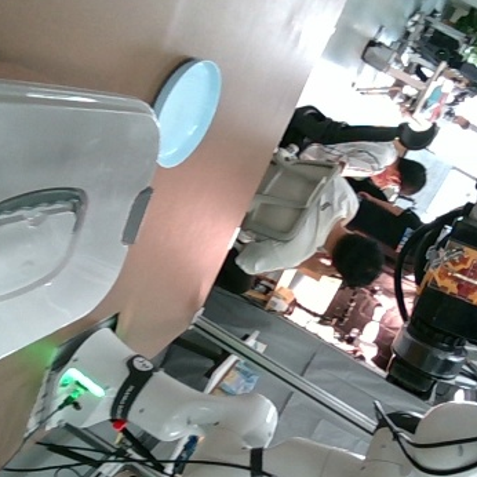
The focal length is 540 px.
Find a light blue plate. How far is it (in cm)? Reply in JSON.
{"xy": [186, 102], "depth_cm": 86.3}
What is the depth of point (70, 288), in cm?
52.4
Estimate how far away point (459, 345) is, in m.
0.460
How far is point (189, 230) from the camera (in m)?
1.242
